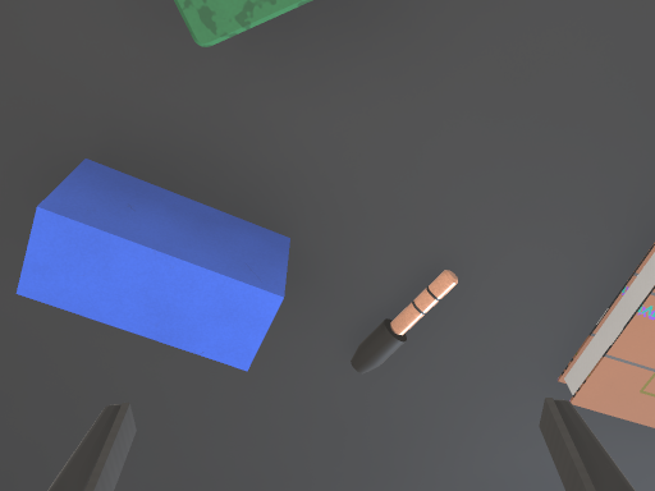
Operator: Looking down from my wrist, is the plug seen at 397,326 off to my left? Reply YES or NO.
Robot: NO
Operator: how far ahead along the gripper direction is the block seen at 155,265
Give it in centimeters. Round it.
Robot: 3
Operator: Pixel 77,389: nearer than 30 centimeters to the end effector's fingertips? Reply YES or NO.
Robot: YES
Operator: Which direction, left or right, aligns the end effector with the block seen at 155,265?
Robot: left
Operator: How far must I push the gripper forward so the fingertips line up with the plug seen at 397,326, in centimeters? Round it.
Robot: 6
